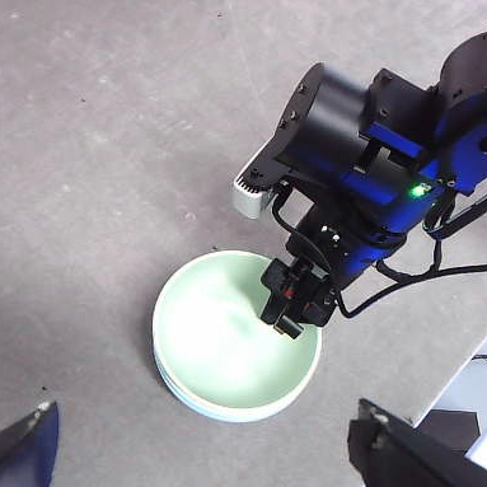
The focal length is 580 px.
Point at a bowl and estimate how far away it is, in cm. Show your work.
Position in the image: (224, 361)
Opposite edges: (178, 269), (281, 408)
Apparent size = sqrt((281 - 178)^2 + (408 - 269)^2) = 173 px
Physical size ≈ 15.0 cm
Distance = focal length * physical size / apparent size = 580 * 15.0 / 173 = 50.3 cm
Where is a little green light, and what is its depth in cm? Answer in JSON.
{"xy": [418, 190], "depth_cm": 34.4}
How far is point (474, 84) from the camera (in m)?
0.294
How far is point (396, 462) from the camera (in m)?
0.108
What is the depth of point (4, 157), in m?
0.622
